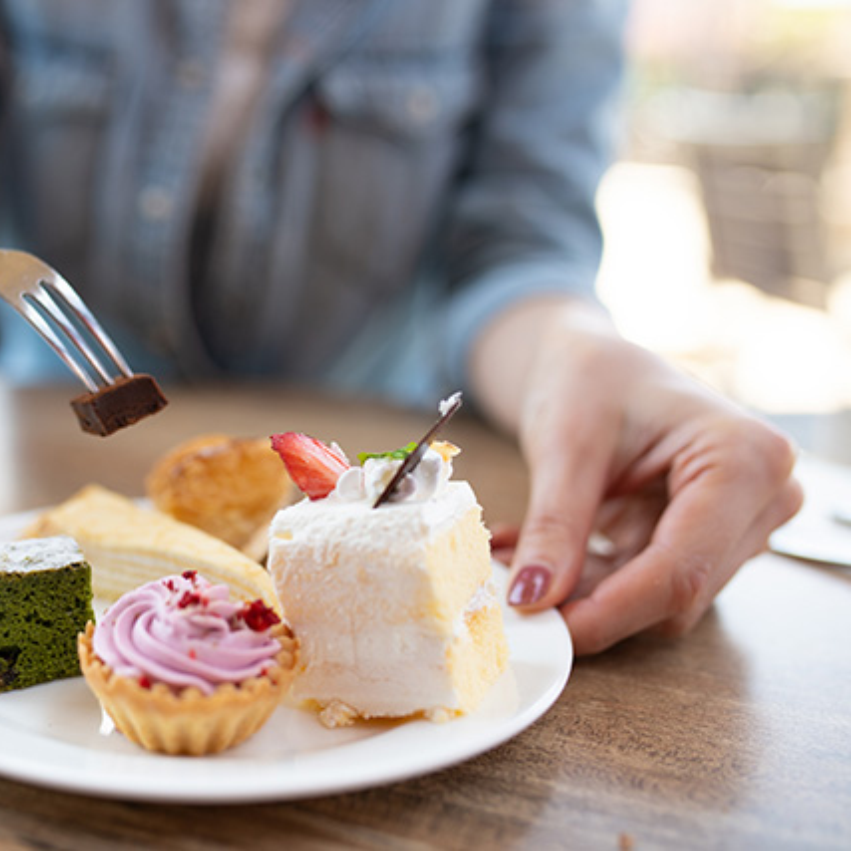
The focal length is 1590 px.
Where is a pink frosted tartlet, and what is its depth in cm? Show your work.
Location: (188, 664)
Edge pixels: (80, 658), (295, 670)
Span in the image = √((295 − 80)² + (670 − 658)²) = 215 px
Physical span ≈ 4.8 cm
Depth = focal length × physical span ÷ span in the image = 1590 × 4.8 ÷ 215 = 35.5 cm
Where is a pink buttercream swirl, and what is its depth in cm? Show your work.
Location: (184, 634)
Edge pixels: (94, 628), (278, 642)
Span in the image = √((278 − 94)² + (642 − 628)²) = 185 px
Physical span ≈ 4.1 cm
Depth = focal length × physical span ÷ span in the image = 1590 × 4.1 ÷ 185 = 35.2 cm
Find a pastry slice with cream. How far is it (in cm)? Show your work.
Location: (387, 588)
Edge pixels: (337, 449), (431, 718)
Span in the image = √((431 − 337)² + (718 − 449)²) = 285 px
Physical span ≈ 6.5 cm
Depth = focal length × physical span ÷ span in the image = 1590 × 6.5 ÷ 285 = 36.3 cm
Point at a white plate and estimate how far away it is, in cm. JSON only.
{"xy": [116, 764], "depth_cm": 33.4}
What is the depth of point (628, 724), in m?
0.370
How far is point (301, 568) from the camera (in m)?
0.364
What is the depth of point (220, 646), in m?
0.353
